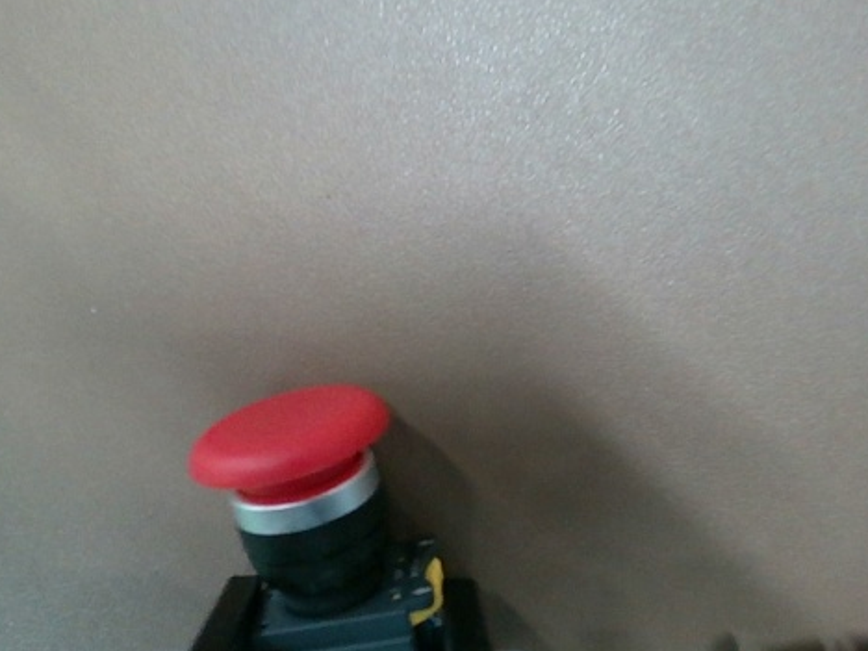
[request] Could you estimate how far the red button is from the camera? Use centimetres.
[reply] 12.8
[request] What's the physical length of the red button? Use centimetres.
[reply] 3.8
